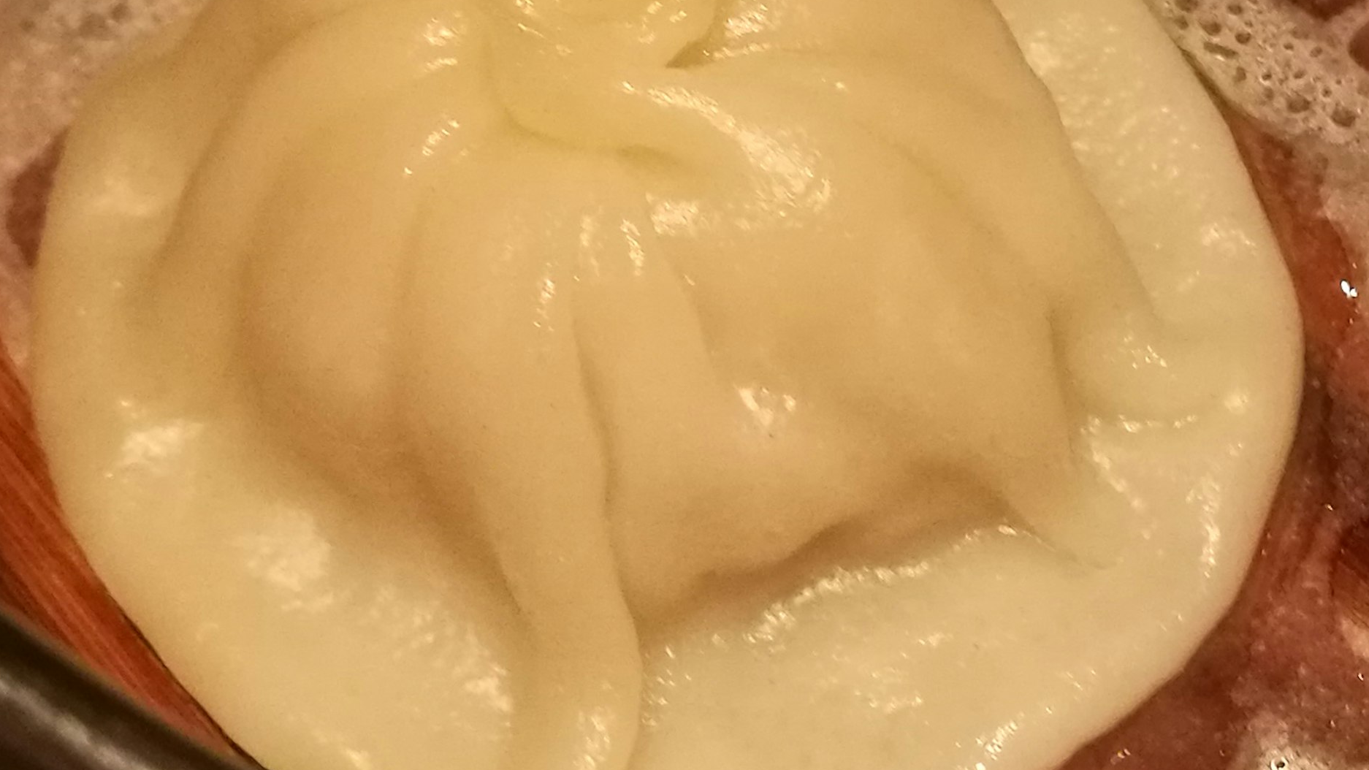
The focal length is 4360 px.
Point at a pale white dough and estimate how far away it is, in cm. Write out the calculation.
Pixel: (670, 353)
Endpoints: (31, 365), (1299, 353)
Span in pixels = sqrt((1299 - 31)^2 + (365 - 353)^2) = 1268 px
True span: about 6.3 cm
Depth = focal length * true span / span in pixels = 4360 * 6.3 / 1268 = 21.7 cm
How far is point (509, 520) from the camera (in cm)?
21.3
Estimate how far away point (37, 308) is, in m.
0.224
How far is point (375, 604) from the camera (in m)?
0.218
